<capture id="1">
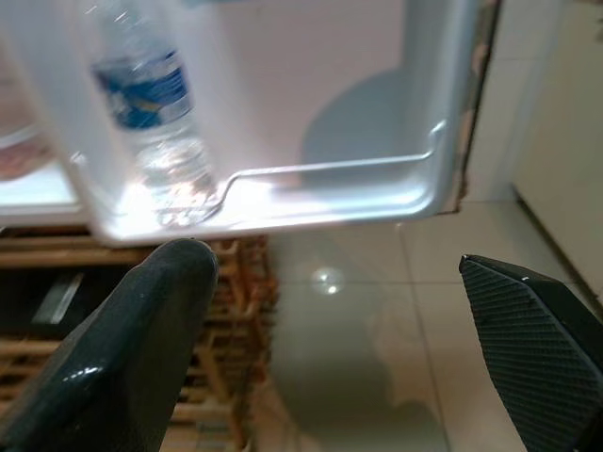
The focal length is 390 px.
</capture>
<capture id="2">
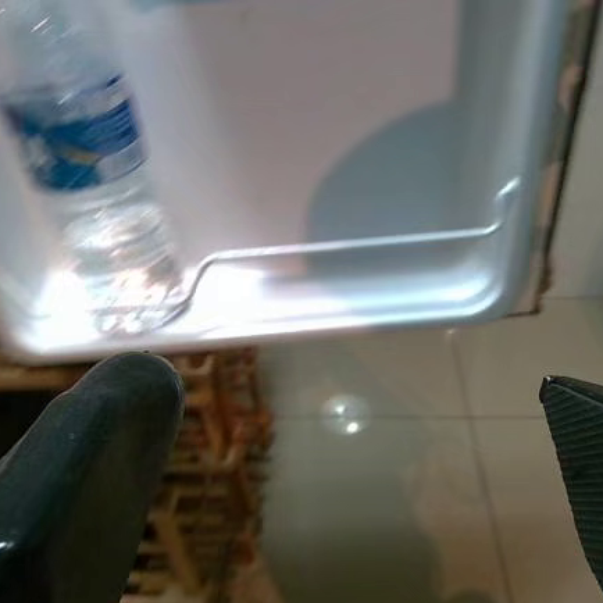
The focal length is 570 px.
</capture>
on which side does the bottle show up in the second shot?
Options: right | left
left
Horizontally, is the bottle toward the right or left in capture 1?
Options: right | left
left
